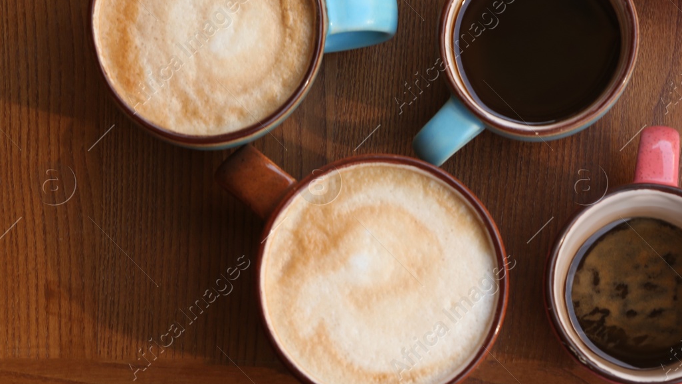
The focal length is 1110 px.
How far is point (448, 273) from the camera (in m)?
0.441
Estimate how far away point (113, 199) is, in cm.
48.3
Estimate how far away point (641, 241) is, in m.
0.466
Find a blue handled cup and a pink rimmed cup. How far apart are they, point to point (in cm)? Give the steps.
Blue handled cup: pixel (328, 20), depth ≈ 44.6 cm
Pink rimmed cup: pixel (673, 211), depth ≈ 45.4 cm
Difference in the image plane ≈ 16.0 cm
Depth difference = 45.4 − 44.6 = 0.8 cm
Straight-line distance = √(difference in the image plane² + depth difference²) = √(16.0² + 0.8²) = 16.0 cm
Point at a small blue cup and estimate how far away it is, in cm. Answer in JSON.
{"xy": [478, 114], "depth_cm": 43.2}
